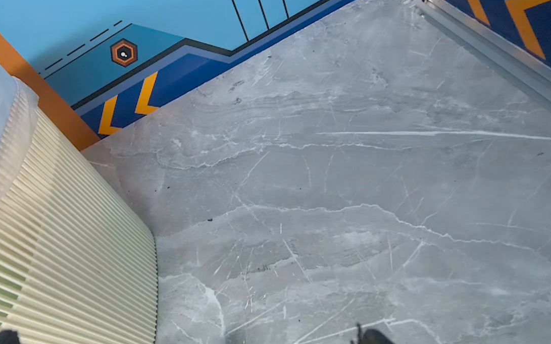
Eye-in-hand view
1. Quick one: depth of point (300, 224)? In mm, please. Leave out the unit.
400
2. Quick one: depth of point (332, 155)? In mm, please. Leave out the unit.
436
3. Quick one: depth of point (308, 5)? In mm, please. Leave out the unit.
574
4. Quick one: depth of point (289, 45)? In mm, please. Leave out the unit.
564
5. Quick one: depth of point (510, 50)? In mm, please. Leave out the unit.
510
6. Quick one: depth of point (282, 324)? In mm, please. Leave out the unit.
351
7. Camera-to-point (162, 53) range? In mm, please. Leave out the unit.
526
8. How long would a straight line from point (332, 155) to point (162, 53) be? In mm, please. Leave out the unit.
310
